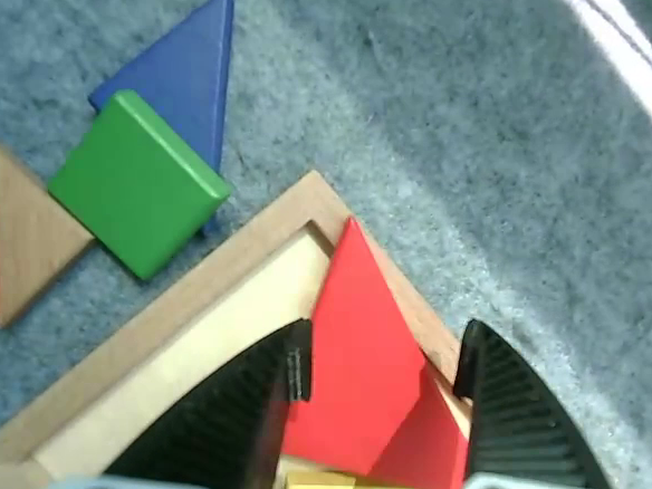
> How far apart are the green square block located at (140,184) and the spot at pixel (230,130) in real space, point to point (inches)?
1.2
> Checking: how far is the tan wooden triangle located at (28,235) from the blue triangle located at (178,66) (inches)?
2.3
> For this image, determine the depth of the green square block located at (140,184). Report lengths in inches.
5.0
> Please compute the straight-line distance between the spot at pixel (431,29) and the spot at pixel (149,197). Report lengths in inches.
3.6
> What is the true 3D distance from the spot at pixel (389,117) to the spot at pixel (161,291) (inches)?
3.2
